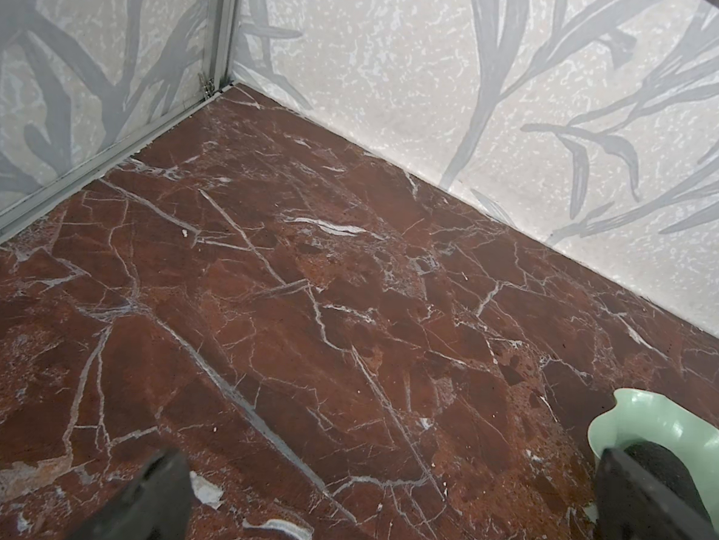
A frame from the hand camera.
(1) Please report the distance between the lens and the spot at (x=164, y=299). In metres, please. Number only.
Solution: 0.359
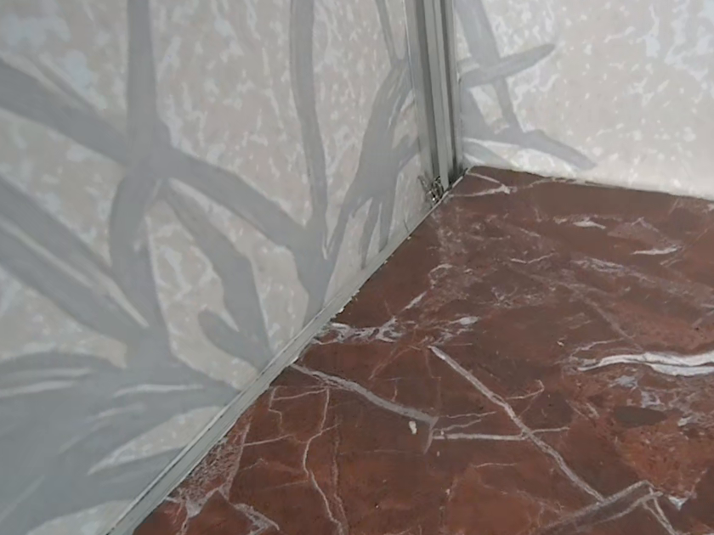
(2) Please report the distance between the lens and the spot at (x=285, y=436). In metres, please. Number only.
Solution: 0.319
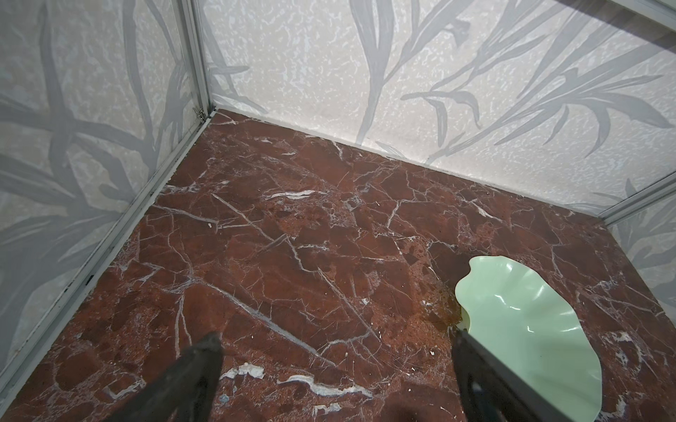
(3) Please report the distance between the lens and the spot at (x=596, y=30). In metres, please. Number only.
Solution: 0.426
